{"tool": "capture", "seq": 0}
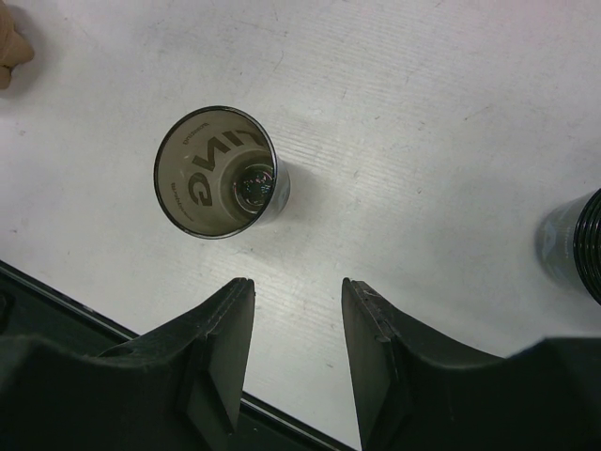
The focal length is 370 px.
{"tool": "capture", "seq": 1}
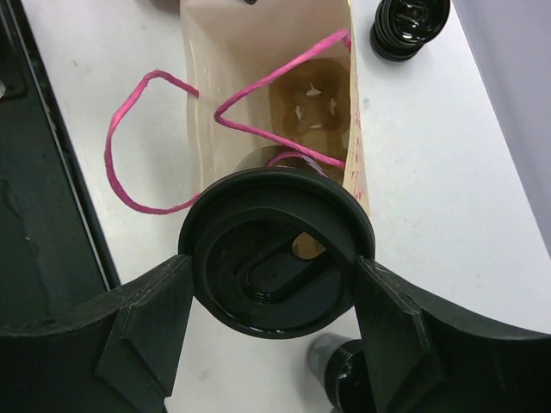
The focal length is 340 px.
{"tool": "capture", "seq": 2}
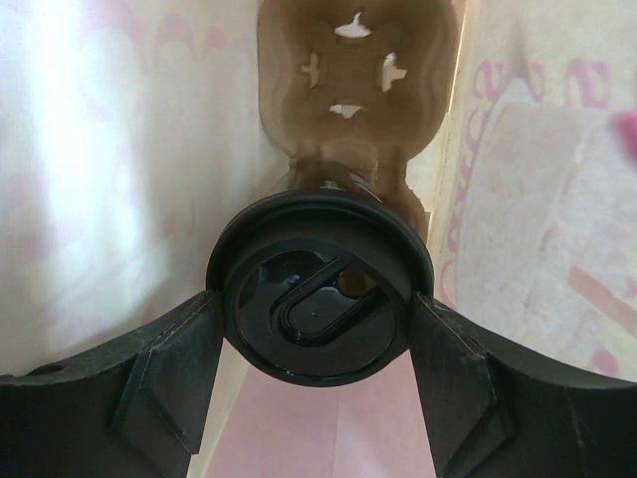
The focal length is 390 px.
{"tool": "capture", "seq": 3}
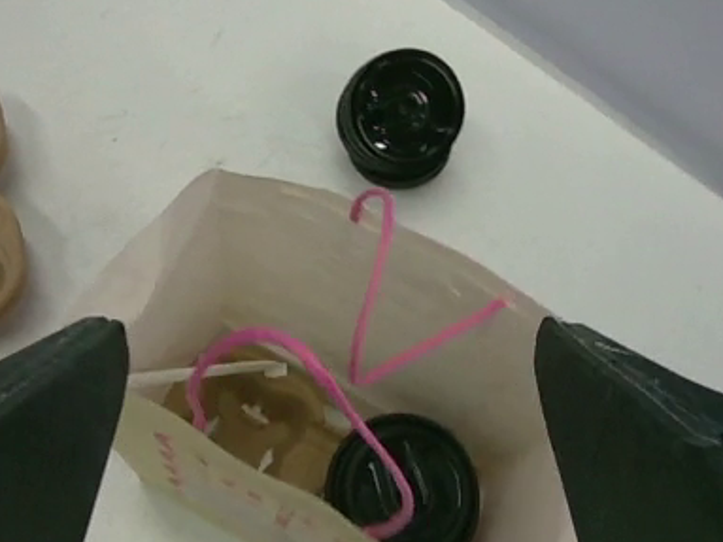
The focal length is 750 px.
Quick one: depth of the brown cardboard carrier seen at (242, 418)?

52.3 cm.

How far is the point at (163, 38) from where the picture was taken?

65.7 cm.

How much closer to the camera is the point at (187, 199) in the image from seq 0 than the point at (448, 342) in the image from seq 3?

10.6 cm.

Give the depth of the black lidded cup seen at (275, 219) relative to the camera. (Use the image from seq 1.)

13.2 cm.

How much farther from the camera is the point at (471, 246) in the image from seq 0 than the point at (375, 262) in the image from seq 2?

16.5 cm.

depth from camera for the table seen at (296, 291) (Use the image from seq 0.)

32.5 cm.

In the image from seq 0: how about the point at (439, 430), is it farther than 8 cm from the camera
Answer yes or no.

No.

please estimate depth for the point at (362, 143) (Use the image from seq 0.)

31.6 cm.

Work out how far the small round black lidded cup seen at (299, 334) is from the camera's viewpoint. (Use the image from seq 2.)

14.9 cm.

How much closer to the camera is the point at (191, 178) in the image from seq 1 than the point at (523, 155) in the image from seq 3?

18.8 cm.

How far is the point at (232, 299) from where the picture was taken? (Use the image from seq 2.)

13.9 cm.

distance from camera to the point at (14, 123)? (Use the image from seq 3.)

60.7 cm.

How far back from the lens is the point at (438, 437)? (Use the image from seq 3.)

43.9 cm.

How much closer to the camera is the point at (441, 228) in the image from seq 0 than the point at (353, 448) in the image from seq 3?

13.2 cm.

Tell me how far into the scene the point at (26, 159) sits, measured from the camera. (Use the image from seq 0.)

39.6 cm.

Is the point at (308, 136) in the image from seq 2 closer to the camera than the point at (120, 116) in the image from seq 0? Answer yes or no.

Yes.

